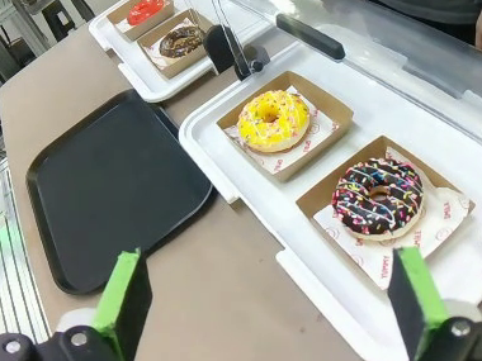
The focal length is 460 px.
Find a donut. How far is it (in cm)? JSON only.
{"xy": [379, 191], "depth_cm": 44.2}
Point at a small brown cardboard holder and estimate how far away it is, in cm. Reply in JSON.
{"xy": [336, 115], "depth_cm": 56.7}
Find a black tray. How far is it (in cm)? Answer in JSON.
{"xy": [117, 185], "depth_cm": 65.2}
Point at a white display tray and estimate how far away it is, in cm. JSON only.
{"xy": [345, 295], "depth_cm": 41.8}
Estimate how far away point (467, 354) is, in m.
0.083
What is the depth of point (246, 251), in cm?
50.0
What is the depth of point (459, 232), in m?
0.418
